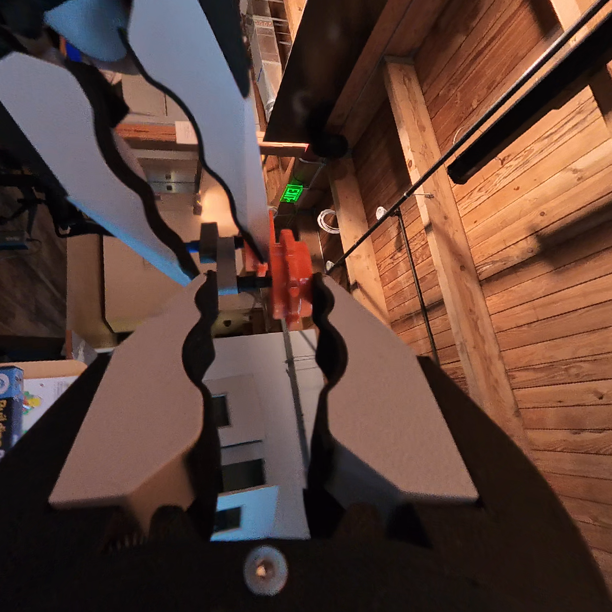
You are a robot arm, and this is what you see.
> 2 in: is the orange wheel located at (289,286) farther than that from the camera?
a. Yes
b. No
a
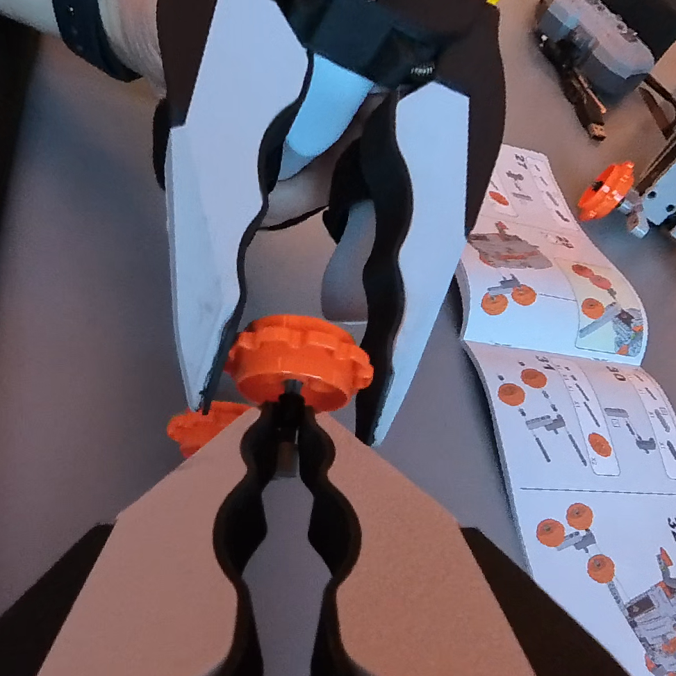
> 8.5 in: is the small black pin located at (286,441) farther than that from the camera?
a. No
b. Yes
a
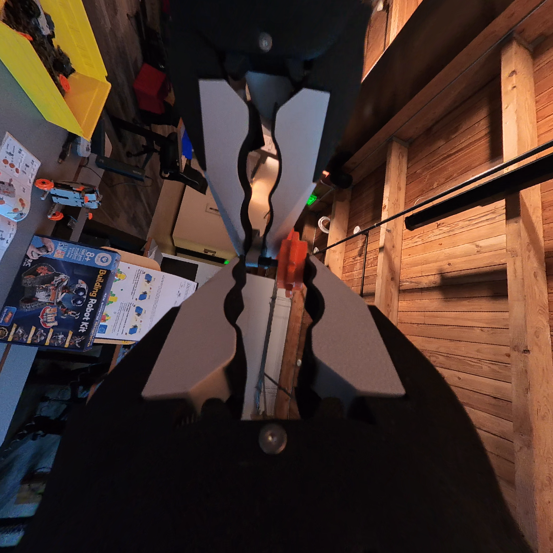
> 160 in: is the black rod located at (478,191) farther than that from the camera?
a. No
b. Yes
a
